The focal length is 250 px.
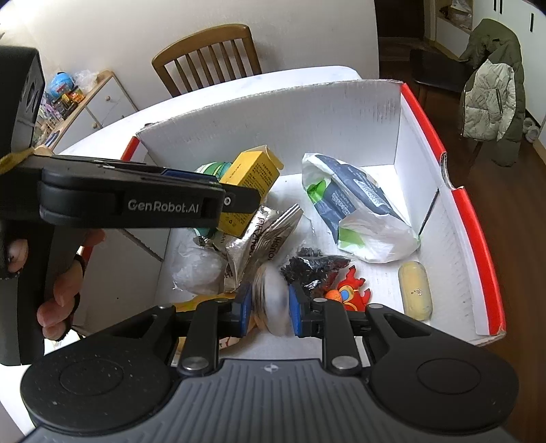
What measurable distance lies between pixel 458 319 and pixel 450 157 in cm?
139.8

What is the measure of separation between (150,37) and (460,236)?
4.302 feet

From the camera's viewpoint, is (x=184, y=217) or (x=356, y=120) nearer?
(x=184, y=217)

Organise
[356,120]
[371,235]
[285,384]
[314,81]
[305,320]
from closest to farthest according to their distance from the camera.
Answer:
1. [285,384]
2. [305,320]
3. [371,235]
4. [356,120]
5. [314,81]

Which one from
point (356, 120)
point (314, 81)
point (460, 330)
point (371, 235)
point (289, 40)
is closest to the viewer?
point (460, 330)

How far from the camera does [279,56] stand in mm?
982

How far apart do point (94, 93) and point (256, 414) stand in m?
1.309

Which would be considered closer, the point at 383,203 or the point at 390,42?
the point at 383,203

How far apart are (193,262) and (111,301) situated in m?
0.088

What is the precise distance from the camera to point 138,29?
0.776m

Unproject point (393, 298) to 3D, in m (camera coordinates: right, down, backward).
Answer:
(0.104, 0.060, -0.194)

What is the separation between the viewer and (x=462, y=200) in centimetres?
11.5

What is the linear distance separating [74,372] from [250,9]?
3.928 feet

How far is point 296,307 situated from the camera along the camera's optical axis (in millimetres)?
102

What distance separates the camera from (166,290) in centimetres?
25.5

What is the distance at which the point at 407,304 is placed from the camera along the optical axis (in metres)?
0.180

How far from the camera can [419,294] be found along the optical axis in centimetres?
17.5

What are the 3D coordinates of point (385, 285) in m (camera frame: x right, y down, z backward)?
(0.099, 0.049, -0.201)

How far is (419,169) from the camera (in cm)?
18.0

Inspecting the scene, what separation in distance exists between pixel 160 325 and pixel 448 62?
61.10 inches

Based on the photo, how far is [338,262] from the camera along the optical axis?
0.201 m

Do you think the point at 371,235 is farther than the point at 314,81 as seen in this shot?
No

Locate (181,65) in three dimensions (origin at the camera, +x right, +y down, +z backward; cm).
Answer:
(-39.4, -72.3, -91.8)
